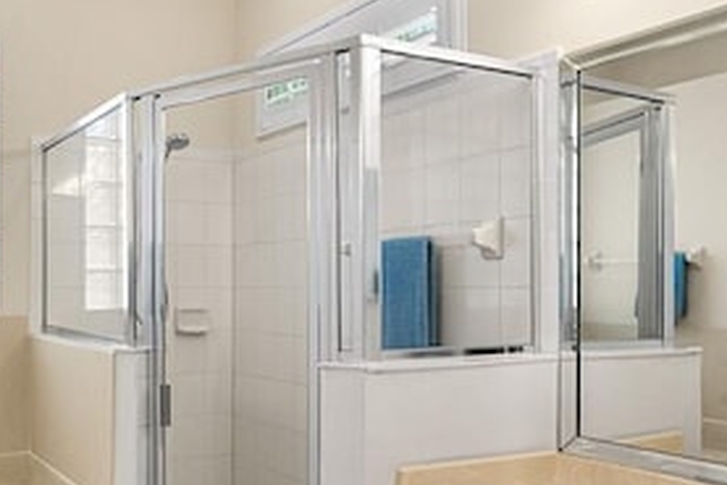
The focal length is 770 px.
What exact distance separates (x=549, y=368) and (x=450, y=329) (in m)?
0.32

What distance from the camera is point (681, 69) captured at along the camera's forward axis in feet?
6.63

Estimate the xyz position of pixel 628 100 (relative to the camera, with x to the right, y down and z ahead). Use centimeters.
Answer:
(62, -34, 212)

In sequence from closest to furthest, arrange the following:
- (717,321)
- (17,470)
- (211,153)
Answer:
1. (717,321)
2. (211,153)
3. (17,470)

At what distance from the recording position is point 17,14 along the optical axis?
3.04 m

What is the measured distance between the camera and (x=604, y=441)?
208 centimetres

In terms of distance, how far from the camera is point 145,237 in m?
2.28

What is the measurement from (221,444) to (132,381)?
327mm

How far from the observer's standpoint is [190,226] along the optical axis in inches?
90.1

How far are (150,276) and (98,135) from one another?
0.65 meters

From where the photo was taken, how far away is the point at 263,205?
86.0 inches

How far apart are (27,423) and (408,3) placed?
216 cm

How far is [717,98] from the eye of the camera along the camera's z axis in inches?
76.2

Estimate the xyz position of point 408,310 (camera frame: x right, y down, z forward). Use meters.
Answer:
(0.10, 0.17, 1.98)

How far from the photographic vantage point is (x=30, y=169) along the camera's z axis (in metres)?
3.01

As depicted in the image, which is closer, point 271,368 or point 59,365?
point 271,368

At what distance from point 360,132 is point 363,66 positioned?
6.2 inches

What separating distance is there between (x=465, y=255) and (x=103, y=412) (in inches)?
47.1

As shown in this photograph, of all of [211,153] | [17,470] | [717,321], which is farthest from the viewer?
[17,470]

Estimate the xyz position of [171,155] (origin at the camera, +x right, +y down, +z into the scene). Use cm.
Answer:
(-59, -26, 231)

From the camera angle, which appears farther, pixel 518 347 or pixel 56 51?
pixel 56 51

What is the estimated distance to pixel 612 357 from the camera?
2.11 meters

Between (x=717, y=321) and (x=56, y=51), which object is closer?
(x=717, y=321)
